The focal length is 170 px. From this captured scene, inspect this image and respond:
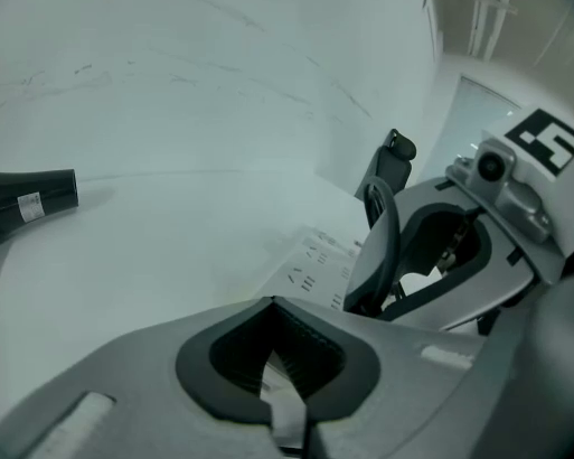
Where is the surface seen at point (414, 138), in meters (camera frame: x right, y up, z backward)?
(1.102, 0.754, -1.138)

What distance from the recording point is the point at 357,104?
0.541 meters

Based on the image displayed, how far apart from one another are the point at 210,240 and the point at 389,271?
0.180 meters

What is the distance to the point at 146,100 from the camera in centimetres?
16.9

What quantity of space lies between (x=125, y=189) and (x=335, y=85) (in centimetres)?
59.7

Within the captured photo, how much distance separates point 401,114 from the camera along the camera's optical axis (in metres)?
0.890

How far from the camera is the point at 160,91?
0.176 metres

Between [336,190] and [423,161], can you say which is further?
[423,161]

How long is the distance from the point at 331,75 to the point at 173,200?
531 millimetres

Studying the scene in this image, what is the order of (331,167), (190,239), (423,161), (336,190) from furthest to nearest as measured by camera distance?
(423,161), (331,167), (336,190), (190,239)

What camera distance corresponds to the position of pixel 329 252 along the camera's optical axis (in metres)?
0.200

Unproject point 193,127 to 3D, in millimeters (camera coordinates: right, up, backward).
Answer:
(-173, 189, -253)

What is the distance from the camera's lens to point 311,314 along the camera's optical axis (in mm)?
90

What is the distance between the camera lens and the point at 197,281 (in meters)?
0.141

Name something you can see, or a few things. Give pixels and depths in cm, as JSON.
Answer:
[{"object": "power strip", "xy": [313, 264], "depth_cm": 17.5}]

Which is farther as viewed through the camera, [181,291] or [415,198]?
[181,291]

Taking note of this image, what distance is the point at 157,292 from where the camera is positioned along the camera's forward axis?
116mm

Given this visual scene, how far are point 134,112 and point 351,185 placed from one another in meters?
1.029
